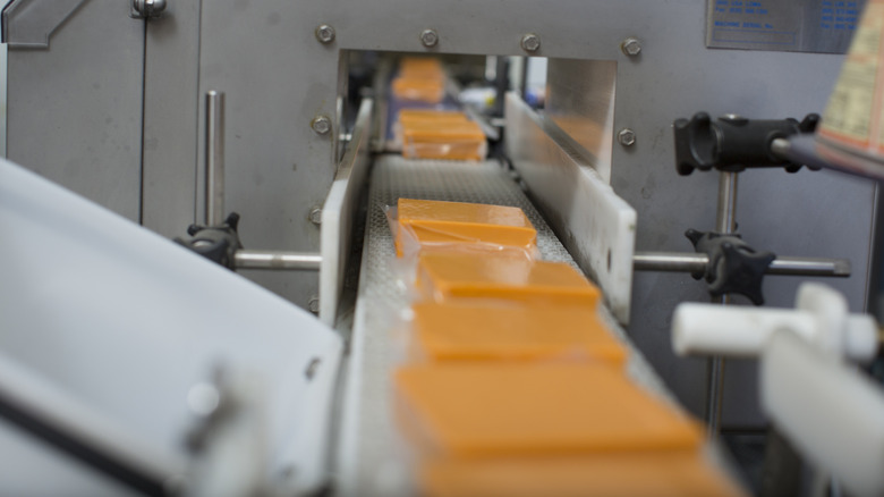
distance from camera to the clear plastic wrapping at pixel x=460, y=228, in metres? 1.003m
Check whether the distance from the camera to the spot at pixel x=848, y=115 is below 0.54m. no
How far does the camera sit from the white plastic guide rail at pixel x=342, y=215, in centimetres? 99.9cm
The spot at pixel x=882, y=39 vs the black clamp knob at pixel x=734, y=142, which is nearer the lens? the spot at pixel x=882, y=39
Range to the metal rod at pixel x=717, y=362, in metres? 1.027m
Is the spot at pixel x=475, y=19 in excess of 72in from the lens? no
